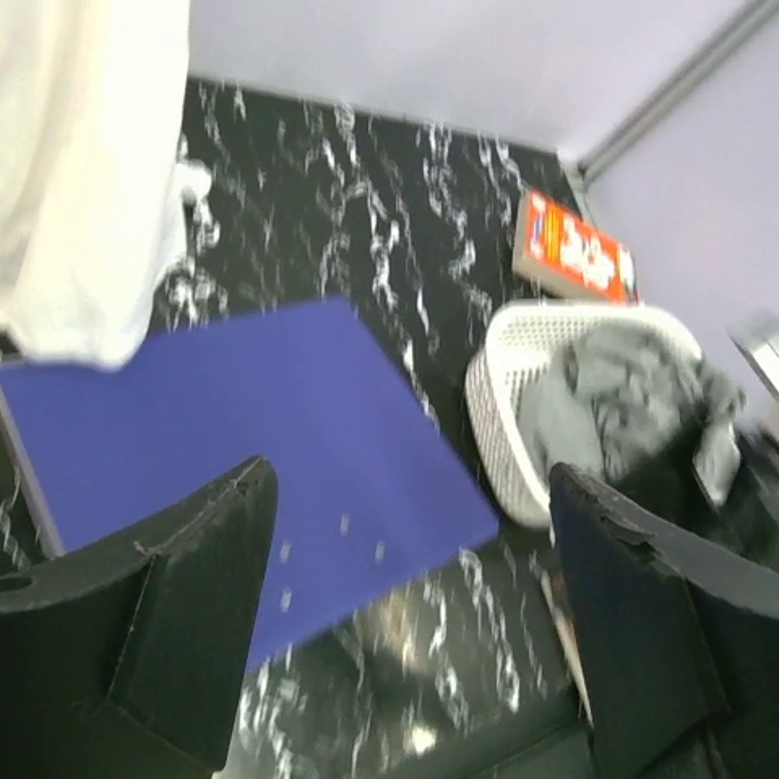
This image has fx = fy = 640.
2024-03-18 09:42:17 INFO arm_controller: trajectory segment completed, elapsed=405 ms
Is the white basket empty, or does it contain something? The basket contains crumpled grey cloth.
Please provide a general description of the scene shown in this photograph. The view looks down at a black surface with white marble-like veining, set against pale walls. A flat blue panel lies in the middle, with white fabric at the upper left and a white basket holding grey cloth at the right, near an orange-and-white item. Two dark gripper fingers extend into the view from the lower corners.
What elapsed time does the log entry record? 405 ms
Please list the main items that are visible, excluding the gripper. Blue panel, white basket, grey cloth, white fabric, orange-and-white item
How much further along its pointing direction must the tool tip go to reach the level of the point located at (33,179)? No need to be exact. Roughly 21 cm
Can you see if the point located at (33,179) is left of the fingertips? Yes
